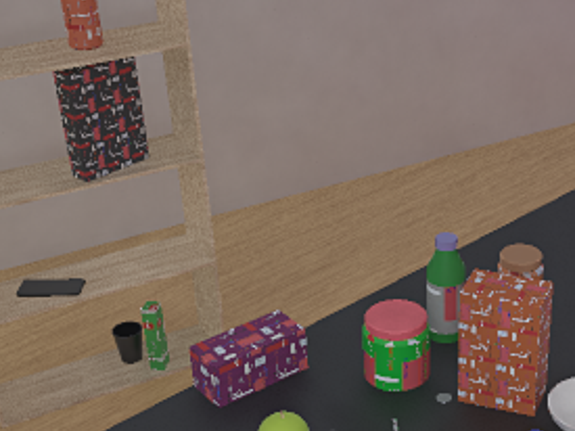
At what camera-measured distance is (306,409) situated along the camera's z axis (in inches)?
57.70

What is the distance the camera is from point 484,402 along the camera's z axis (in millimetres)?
1438

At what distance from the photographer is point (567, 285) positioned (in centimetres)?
169.5

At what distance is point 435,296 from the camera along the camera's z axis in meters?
1.549

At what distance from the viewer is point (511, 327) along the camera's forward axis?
136.9 cm

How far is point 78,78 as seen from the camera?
2.722 m

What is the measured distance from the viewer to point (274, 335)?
150.6cm

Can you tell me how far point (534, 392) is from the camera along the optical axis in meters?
1.397

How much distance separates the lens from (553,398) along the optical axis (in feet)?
4.597
